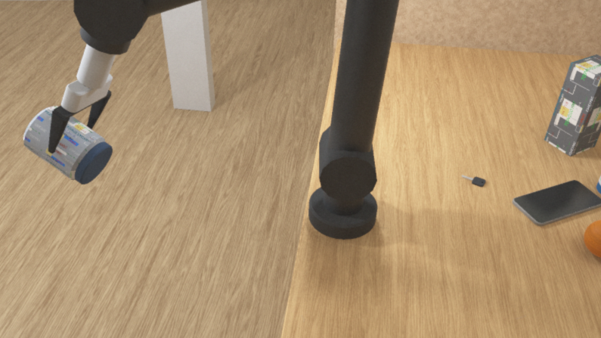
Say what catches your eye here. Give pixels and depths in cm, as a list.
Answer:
- jar (72,149): 88.7 cm
- box (584,103): 110.5 cm
- phone (557,203): 104.3 cm

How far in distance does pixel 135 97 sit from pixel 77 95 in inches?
70.27

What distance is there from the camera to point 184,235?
185.7 cm

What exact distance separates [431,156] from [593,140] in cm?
34.0

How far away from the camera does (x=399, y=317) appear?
843 mm

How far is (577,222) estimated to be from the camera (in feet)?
3.329

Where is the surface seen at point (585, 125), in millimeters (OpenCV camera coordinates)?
(566, -86, 1130)

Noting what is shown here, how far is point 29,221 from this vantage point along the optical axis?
1895 mm

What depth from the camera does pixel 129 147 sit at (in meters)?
2.238

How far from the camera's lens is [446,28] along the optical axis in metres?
1.540

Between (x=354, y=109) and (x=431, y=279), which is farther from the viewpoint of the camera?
(x=431, y=279)

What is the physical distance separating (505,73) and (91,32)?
1.068 meters

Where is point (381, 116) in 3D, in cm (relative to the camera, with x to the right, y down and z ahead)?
(18.3, -12.0, 128.1)

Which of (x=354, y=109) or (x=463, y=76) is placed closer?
(x=354, y=109)

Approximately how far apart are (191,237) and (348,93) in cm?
116.6

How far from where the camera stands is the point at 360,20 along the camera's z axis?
752mm

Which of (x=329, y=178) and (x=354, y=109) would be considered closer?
(x=354, y=109)

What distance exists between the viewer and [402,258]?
93.6 cm
